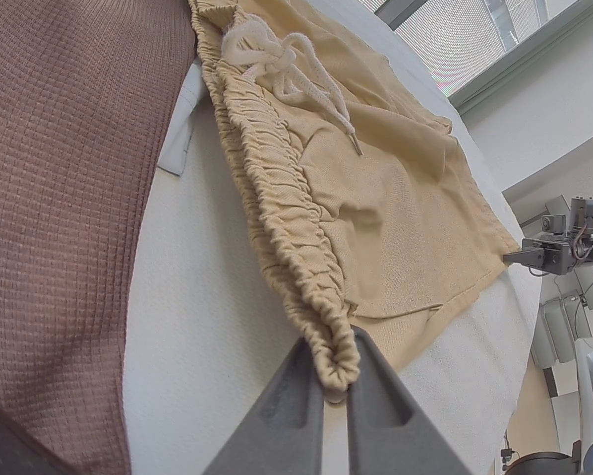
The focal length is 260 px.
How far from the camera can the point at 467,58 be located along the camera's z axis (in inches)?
51.88

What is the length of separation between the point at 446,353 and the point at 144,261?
208 mm

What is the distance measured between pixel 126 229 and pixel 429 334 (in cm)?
18.3

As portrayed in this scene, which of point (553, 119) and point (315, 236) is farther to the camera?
point (553, 119)

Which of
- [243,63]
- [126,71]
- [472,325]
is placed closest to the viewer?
[126,71]

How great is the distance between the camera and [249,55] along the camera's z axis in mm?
113

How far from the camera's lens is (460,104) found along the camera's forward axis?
163.1cm

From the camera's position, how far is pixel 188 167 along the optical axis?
0.373 feet

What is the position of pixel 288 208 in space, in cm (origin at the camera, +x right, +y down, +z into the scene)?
(-0.3, -1.1, 9.5)

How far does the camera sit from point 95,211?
7.0cm

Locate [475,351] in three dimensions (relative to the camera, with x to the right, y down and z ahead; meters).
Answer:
(0.168, 0.117, 0.206)

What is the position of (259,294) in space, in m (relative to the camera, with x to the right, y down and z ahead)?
(-0.016, 0.024, 0.111)

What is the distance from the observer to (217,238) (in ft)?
0.361

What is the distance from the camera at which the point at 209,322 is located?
0.095 m

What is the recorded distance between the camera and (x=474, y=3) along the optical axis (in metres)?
0.910

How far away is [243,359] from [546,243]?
1.509ft

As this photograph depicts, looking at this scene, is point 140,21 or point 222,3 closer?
point 140,21

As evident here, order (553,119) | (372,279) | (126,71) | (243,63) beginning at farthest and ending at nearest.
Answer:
(553,119) > (372,279) > (243,63) > (126,71)

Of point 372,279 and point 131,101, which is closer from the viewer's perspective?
point 131,101

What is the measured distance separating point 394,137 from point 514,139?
2117mm

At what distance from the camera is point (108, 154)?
7.4cm

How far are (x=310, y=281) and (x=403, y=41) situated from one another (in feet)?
5.289

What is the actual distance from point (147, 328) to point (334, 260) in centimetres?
7.1
